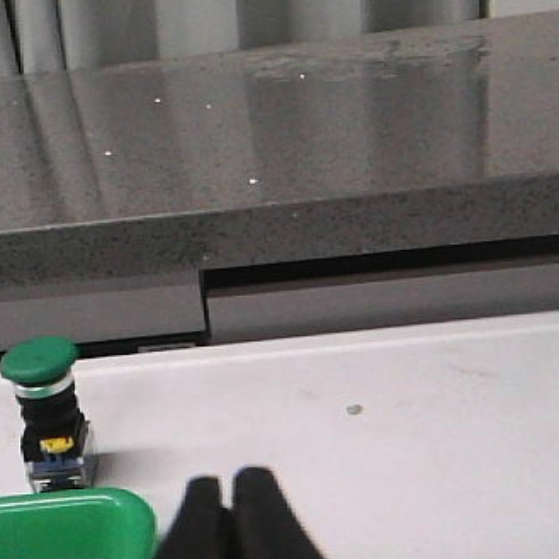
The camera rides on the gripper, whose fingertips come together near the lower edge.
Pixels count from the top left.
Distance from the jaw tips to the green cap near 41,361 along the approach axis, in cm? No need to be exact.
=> about 27 cm
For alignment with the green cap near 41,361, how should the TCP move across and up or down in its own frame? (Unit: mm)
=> left: 92 mm and down: 96 mm
